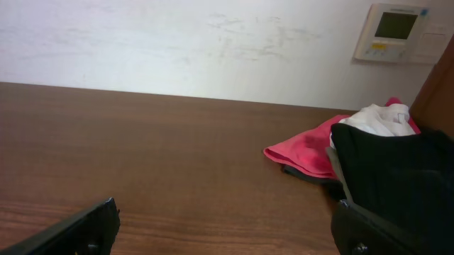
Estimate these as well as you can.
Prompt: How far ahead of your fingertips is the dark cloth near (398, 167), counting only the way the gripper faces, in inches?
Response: roughly 9.1 in

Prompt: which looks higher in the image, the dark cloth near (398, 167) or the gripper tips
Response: the dark cloth near (398, 167)

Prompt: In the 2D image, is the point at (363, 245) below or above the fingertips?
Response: below

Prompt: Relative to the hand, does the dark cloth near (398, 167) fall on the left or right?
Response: right

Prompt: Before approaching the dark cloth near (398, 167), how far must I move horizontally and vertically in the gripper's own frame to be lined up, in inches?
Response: right: 10.7 in, down: 5.4 in

